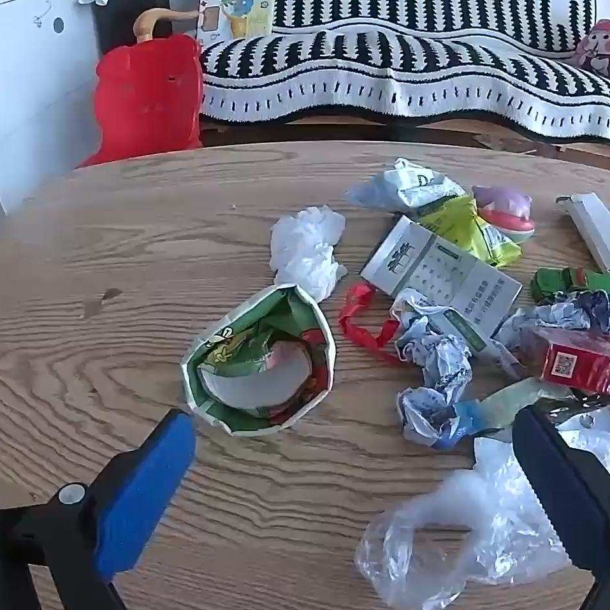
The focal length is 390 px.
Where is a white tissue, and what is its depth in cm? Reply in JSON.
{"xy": [303, 239], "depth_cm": 29.5}
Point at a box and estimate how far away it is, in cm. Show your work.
Position in the image: (417, 259)
Edges: (379, 245), (504, 316)
Span in the image = sqrt((504 - 379)**2 + (316 - 245)**2) = 144 px
Real span ~ 10.1 cm
Distance from the camera = focal length * real span / span in the image = 390 * 10.1 / 144 = 27.4 cm
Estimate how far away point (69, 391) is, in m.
0.222
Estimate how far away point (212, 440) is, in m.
0.209
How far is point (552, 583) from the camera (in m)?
0.146
